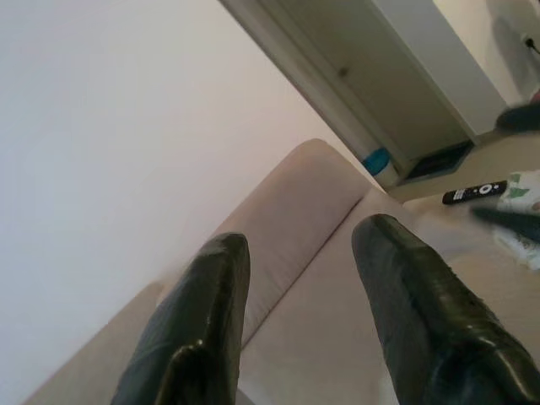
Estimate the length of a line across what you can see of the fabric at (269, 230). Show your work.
True size ≈ 20.9 cm
Edge pixels: (239, 206), (308, 262)
Size in pixels = sqrt((308 - 239)^2 + (262 - 206)^2) = 89 px
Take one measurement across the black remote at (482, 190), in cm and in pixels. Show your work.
True size ≈ 14.7 cm
Edge pixels: (442, 199), (506, 186)
Size in pixels = sqrt((506 - 442)^2 + (199 - 186)^2) = 65 px
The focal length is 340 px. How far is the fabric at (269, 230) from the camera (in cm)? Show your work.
Distance from the camera = focal length * true size / size in pixels = 340 * 20.9 / 89 = 79.8 cm
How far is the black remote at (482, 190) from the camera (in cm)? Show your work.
Distance from the camera = focal length * true size / size in pixels = 340 * 14.7 / 65 = 76.9 cm
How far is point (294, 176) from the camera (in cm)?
83.8
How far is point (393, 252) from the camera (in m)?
0.08
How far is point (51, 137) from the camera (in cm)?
87.8
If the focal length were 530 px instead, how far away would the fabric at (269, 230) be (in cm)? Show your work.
Distance from the camera = focal length * true size / size in pixels = 530 * 20.9 / 89 = 124.5 cm
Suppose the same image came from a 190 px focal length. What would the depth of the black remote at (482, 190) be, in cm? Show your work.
Distance from the camera = focal length * true size / size in pixels = 190 * 14.7 / 65 = 43.0 cm
